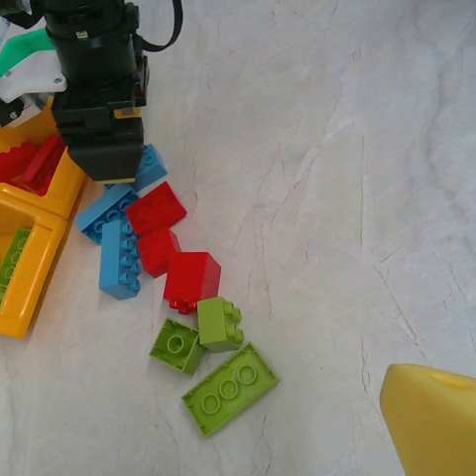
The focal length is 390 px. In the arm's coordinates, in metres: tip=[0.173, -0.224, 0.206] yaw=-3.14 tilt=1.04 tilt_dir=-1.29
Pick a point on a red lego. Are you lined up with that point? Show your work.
Red lego: at (192, 282)
Spot straight below the gripper: (314, 433)
Gap right in the image ≈ -0.066 m
Gap up in the image ≈ 0.103 m
Image right, in the arm's axes = (cos(yaw), sin(yaw)) = (cos(-3.14), sin(-3.14)) = (-1.000, -0.002)
Image up, in the arm's axes = (-sin(yaw), cos(yaw)) = (0.002, -1.000)
Move = gap right × image right + gap up × image up = -0.066 × (-1.000, -0.002) + 0.103 × (0.002, -1.000) = (0.066, -0.103) m
Goal = tip + move = (0.173, -0.224) + (0.066, -0.103) = (0.239, -0.327) m
Distance to move = √(0.066² + (-0.103)²) = 0.122 m
Lined up (within 0.02 m)? 0.122 ≥ 0.02, so no
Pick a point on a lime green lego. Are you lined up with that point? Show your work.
Lime green lego: at (175, 347)
Spot straight below the gripper: (314, 433)
Gap right in the image ≈ -0.088 m
Gap up in the image ≈ 0.060 m
Image right, in the arm's axes = (cos(yaw), sin(yaw)) = (cos(-3.14), sin(-3.14)) = (-1.000, -0.002)
Image up, in the arm's axes = (-sin(yaw), cos(yaw)) = (0.002, -1.000)
Move = gap right × image right + gap up × image up = -0.088 × (-1.000, -0.002) + 0.060 × (0.002, -1.000) = (0.088, -0.060) m
Goal = tip + move = (0.173, -0.224) + (0.088, -0.060) = (0.261, -0.284) m
Distance to move = √(0.088² + (-0.060)²) = 0.107 m
Lined up (within 0.02 m)? 0.107 ≥ 0.02, so no
